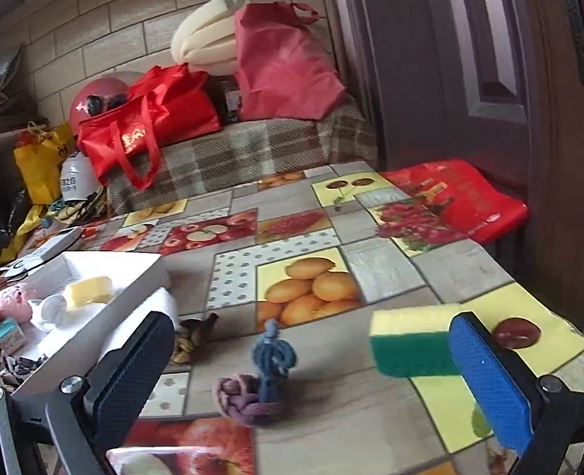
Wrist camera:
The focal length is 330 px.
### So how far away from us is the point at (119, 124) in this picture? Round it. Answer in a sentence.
The point at (119, 124) has a depth from the camera of 77 cm.

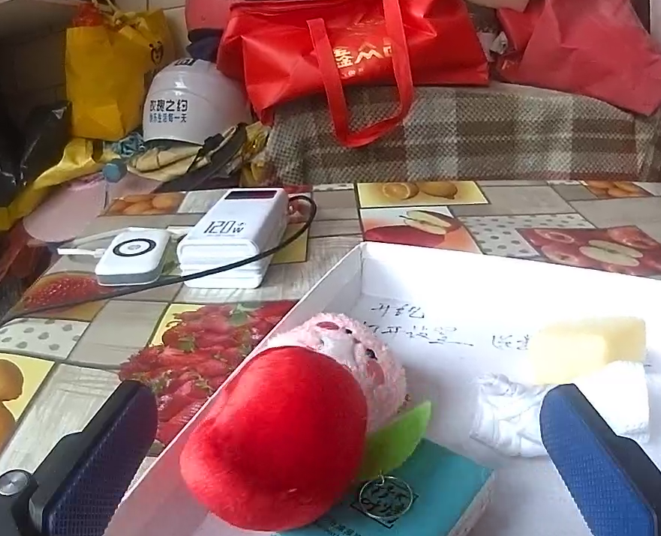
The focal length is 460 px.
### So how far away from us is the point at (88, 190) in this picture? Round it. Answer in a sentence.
The point at (88, 190) has a depth from the camera of 74 cm.

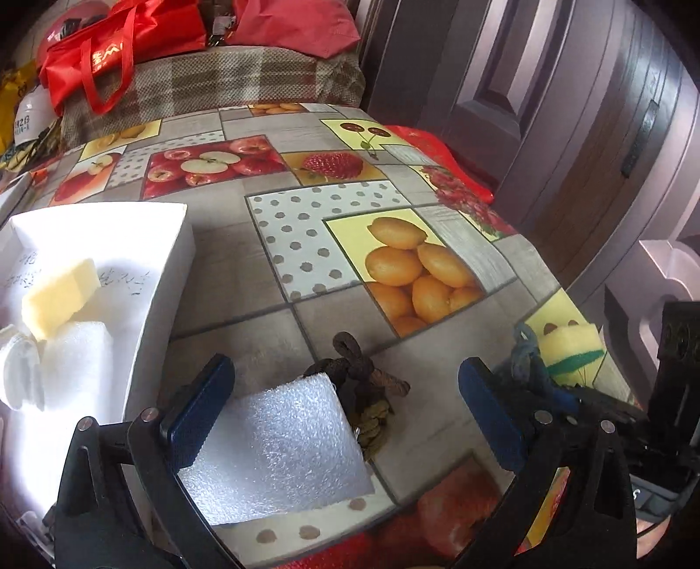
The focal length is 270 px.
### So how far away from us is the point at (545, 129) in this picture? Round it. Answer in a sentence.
The point at (545, 129) has a depth from the camera of 37 cm.

